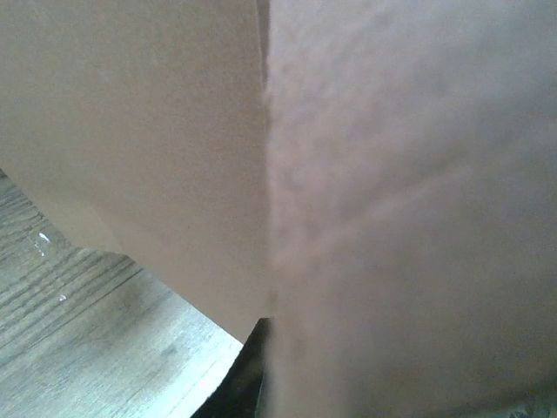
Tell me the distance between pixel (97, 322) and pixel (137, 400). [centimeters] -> 8.8
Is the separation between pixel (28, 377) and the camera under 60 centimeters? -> Yes.
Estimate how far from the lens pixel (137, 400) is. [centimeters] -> 33.8
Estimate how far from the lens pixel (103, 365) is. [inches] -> 13.0
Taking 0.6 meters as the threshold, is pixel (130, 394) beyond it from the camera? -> No.
